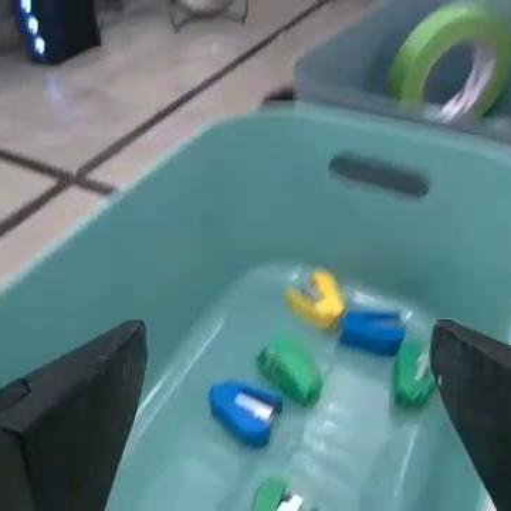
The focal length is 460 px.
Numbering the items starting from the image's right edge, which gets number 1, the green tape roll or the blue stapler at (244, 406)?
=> The green tape roll
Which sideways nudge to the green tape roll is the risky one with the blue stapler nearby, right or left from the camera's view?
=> Left
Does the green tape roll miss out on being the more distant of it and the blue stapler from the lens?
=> No
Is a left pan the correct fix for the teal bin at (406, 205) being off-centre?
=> No
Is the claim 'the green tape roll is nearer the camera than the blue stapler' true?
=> No
